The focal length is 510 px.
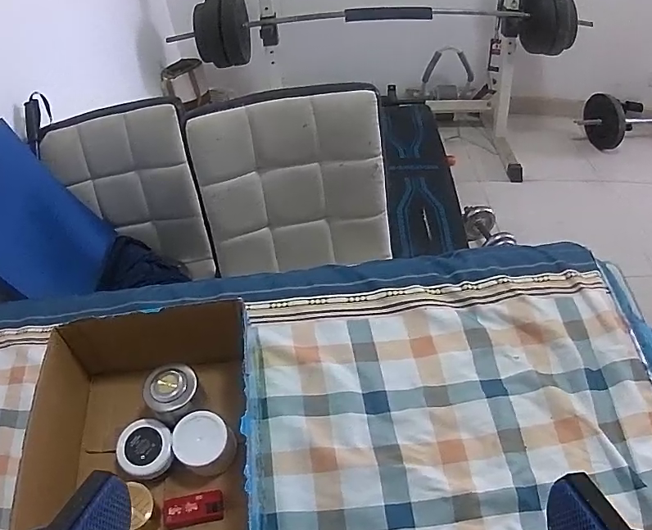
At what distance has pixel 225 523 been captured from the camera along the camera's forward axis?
0.477 m

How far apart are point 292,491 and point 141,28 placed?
1878 mm

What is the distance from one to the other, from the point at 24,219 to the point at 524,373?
96.5 cm

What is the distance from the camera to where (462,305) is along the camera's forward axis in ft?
2.137

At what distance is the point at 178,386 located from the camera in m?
0.546

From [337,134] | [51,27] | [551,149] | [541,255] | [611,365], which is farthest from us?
[551,149]

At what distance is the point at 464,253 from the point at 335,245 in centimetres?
46.5

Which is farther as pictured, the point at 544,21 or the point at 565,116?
the point at 565,116

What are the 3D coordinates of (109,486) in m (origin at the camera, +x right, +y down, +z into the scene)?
(-0.050, 0.049, 0.100)

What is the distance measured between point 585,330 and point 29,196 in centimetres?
105.4

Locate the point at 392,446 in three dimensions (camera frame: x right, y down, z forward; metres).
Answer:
(0.074, 0.200, 0.533)

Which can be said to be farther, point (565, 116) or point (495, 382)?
point (565, 116)

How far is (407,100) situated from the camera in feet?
7.309

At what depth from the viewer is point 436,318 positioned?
2.119 ft

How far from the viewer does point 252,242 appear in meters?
1.108

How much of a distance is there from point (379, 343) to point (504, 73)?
1852 mm

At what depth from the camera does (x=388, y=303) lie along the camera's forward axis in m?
0.671

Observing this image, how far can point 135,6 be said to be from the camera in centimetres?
169.1

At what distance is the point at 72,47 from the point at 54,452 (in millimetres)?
1222

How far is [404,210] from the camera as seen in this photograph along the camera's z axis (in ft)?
5.653

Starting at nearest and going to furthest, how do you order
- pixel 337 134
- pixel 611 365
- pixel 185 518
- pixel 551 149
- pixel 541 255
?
pixel 185 518
pixel 611 365
pixel 541 255
pixel 337 134
pixel 551 149

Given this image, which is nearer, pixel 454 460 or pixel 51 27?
pixel 454 460

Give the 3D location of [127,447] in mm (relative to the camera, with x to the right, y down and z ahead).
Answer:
(-232, 205, 523)
